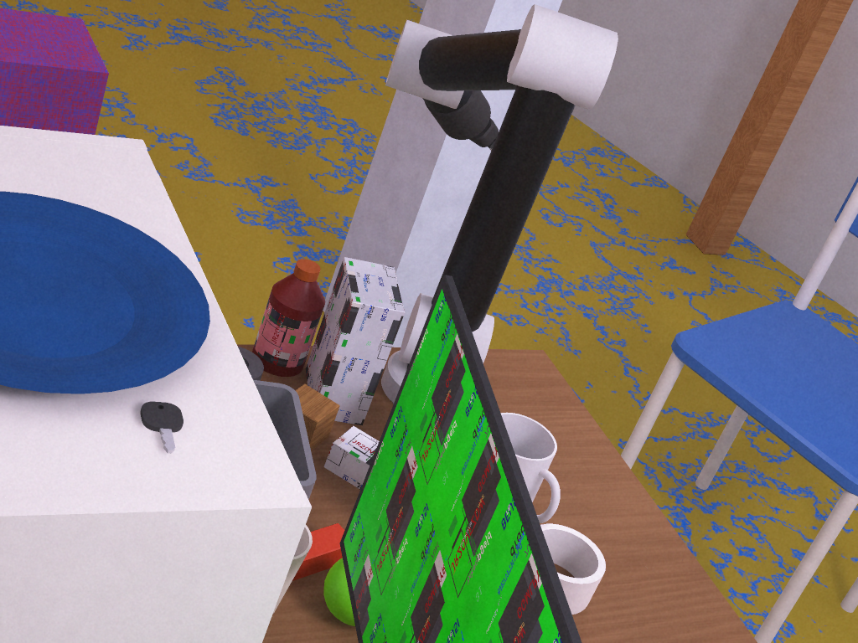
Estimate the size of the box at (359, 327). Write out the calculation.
Real span ≈ 17.1 cm
Edge pixels: (334, 401), (381, 264)
Apparent span = sqrt((381 - 334)^2 + (401 - 264)^2) = 145 px
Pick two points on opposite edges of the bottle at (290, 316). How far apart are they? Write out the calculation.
Real span ≈ 6.4 cm
Edge pixels: (266, 308), (317, 325)
Apparent span = sqrt((317 - 266)^2 + (325 - 308)^2) = 54 px
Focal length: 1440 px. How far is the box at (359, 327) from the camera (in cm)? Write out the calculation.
Depth = focal length * real span / apparent span = 1440 * 17.1 / 145 = 169.8 cm
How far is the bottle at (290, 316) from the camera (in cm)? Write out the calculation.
Depth = focal length * real span / apparent span = 1440 * 6.4 / 54 = 170.7 cm
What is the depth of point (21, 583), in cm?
80.1
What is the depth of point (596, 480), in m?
1.803
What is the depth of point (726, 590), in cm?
272.5
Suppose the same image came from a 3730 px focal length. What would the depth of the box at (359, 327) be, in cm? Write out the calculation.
Depth = focal length * real span / apparent span = 3730 * 17.1 / 145 = 439.9 cm
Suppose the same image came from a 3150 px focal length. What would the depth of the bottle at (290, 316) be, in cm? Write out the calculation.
Depth = focal length * real span / apparent span = 3150 * 6.4 / 54 = 373.3 cm
